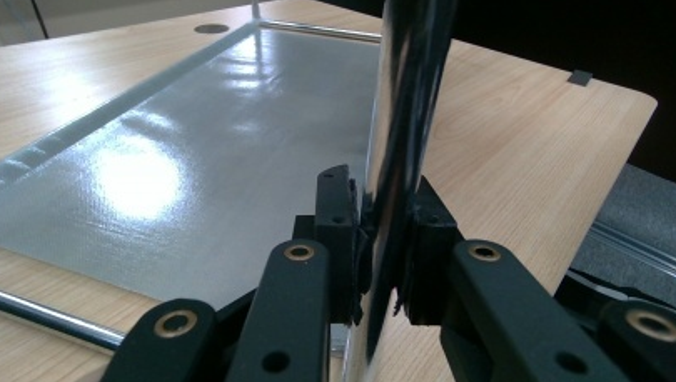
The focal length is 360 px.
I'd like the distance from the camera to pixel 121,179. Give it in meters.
0.248 meters

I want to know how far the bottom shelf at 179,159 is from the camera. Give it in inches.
10.6 inches

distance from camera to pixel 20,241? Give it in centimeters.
20.1 centimeters

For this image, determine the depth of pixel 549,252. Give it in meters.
0.216 meters

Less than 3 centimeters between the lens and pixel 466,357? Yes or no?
no

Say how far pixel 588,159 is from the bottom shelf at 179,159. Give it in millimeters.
327 millimeters

